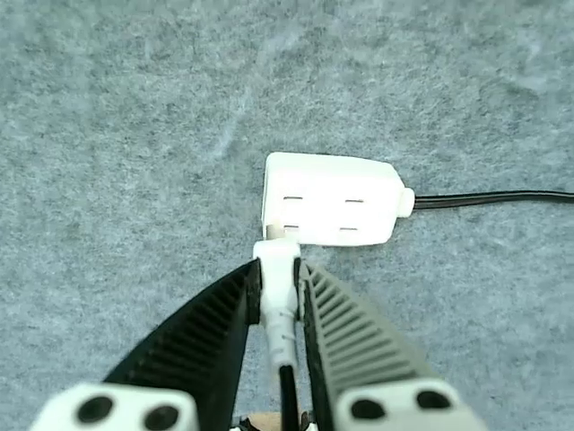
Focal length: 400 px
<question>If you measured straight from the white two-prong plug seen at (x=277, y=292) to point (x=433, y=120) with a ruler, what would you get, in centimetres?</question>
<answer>It comes to 8 centimetres.</answer>
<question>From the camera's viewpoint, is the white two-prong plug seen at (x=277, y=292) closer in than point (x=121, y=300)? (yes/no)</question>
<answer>yes</answer>
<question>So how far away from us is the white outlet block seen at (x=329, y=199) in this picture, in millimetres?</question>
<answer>Depth: 144 millimetres.</answer>
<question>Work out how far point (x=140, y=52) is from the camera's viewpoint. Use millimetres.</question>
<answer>Point (x=140, y=52) sits about 136 millimetres away.</answer>
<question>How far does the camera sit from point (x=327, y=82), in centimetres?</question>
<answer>Its depth is about 14 centimetres.</answer>
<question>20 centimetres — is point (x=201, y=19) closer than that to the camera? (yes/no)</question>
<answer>yes</answer>
